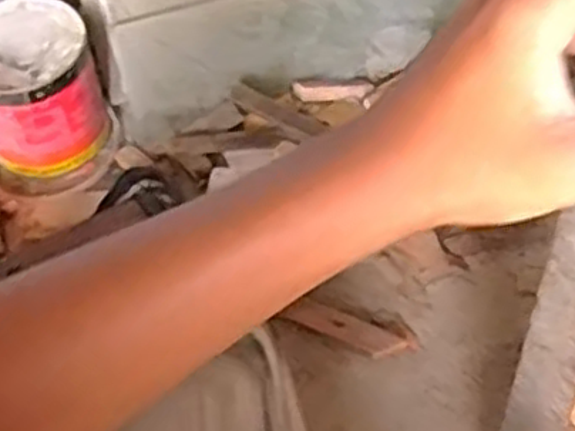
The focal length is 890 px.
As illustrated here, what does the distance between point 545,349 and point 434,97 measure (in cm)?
31.7

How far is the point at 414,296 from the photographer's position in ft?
3.232

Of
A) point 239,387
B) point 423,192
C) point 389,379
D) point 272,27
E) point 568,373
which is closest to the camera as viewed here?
point 423,192

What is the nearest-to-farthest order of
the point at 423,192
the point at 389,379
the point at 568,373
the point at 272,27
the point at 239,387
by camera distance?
the point at 423,192 < the point at 239,387 < the point at 568,373 < the point at 389,379 < the point at 272,27

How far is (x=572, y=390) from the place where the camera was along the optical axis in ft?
1.849

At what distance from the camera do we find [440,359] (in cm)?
93.5

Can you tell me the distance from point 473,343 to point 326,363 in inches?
6.71

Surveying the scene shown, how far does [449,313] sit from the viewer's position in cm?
97.3

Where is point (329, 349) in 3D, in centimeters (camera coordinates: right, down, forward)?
(4.2, 13.3, 89.5)

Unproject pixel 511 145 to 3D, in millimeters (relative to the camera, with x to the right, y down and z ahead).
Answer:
(72, -22, 284)

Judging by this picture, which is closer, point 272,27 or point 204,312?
point 204,312

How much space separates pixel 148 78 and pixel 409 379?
0.508 m

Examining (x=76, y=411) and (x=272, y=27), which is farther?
(x=272, y=27)

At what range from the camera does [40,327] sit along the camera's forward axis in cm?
29.3

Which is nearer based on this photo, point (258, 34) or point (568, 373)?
point (568, 373)

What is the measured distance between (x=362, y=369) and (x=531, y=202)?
1.996 ft

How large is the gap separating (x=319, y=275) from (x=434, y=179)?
0.173 ft

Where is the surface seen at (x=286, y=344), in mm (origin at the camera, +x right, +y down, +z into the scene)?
(0, 130, 906)

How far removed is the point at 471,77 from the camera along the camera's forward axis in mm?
289

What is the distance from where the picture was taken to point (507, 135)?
0.285 metres

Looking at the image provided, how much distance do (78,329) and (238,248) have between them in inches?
2.29

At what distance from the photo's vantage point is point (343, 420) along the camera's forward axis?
2.836ft

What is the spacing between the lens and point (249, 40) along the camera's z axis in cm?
112.4
